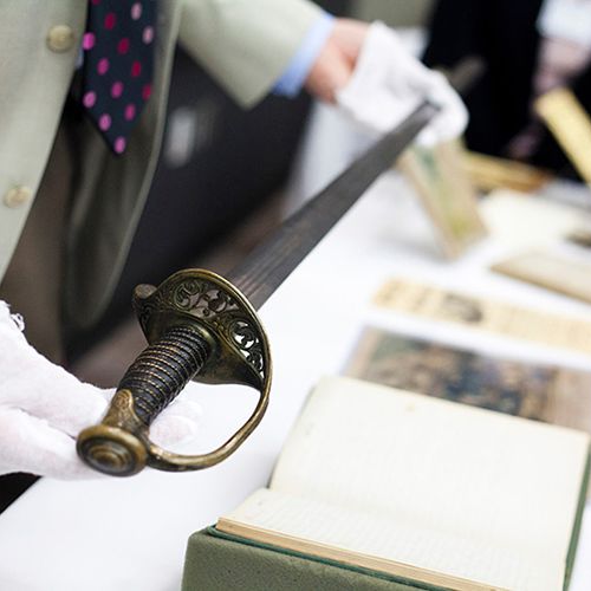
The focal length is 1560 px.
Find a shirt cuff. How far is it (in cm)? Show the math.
Location: (304, 57)
Edge pixels: (281, 95), (330, 14)
Apparent size = sqrt((330 - 281)^2 + (95 - 14)^2) = 95 px
Actual size: about 9.9 cm
Depth = focal length * actual size / apparent size = 1560 * 9.9 / 95 = 162.6 cm
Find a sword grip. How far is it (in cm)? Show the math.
Location: (174, 359)
Edge pixels: (112, 475), (235, 288)
Apparent size = sqrt((235 - 112)^2 + (475 - 288)^2) = 224 px
Actual size: about 14.6 cm
Depth = focal length * actual size / apparent size = 1560 * 14.6 / 224 = 101.7 cm
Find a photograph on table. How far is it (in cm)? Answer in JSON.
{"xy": [504, 393], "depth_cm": 148.4}
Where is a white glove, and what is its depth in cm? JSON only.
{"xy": [27, 408], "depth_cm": 99.1}
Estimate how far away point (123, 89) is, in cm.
139.6
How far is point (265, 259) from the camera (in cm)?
113.1
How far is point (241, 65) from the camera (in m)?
1.631
